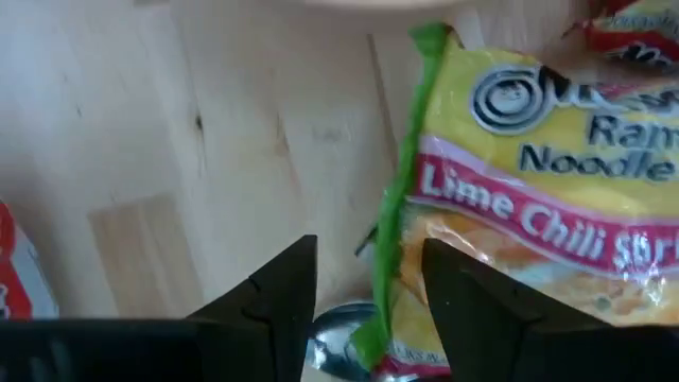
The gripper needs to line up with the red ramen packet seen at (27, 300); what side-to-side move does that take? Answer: Left 124 mm
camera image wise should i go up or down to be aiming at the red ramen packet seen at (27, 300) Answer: Down
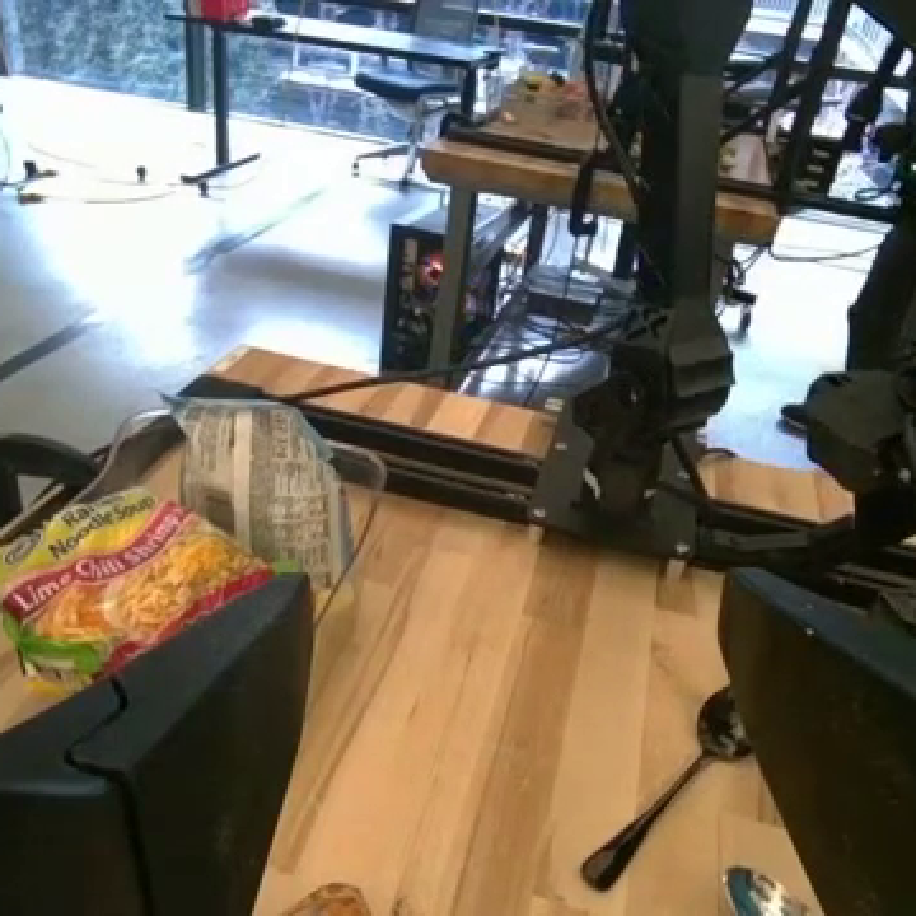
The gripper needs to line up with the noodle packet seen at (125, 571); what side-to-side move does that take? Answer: Left 177 mm
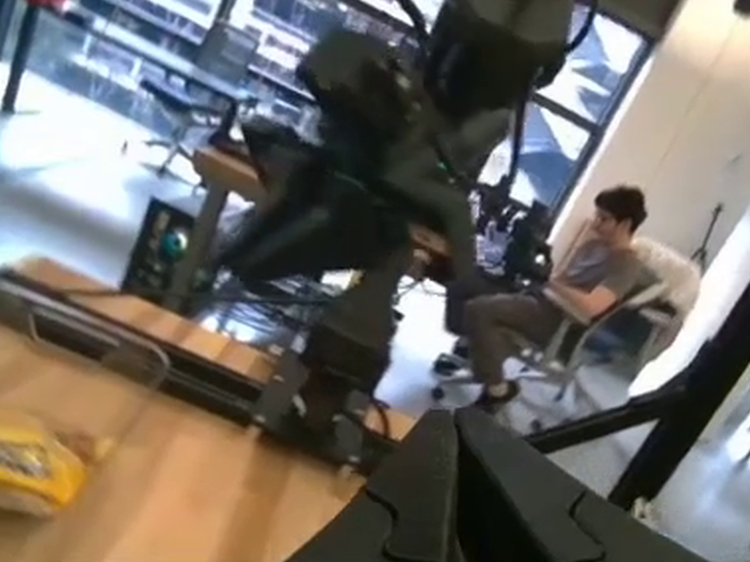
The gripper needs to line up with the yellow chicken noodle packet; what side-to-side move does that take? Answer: Left 267 mm
